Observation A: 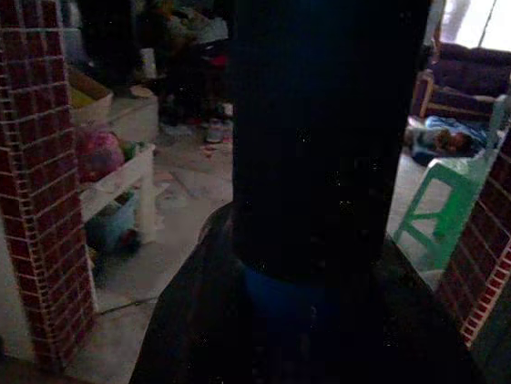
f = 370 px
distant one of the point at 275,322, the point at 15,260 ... the point at 15,260
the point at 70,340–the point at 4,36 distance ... 72 centimeters
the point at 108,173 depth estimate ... 107 centimeters
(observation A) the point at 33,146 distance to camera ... 71 centimeters
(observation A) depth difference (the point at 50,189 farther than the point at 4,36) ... 17 centimeters
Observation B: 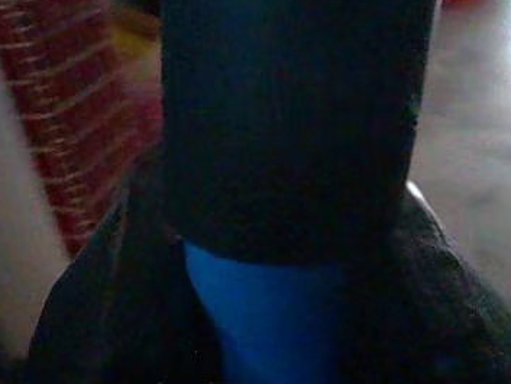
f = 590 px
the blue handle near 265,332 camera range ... 7 centimeters
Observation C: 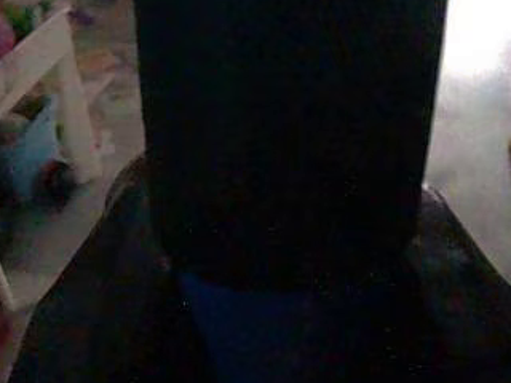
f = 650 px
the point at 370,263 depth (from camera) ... 6 centimeters
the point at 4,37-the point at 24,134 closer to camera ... the point at 4,37
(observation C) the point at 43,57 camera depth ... 115 centimeters
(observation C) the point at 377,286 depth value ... 6 centimeters
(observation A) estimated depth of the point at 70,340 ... 94 centimeters
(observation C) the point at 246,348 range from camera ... 6 centimeters
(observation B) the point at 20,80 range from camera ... 73 centimeters
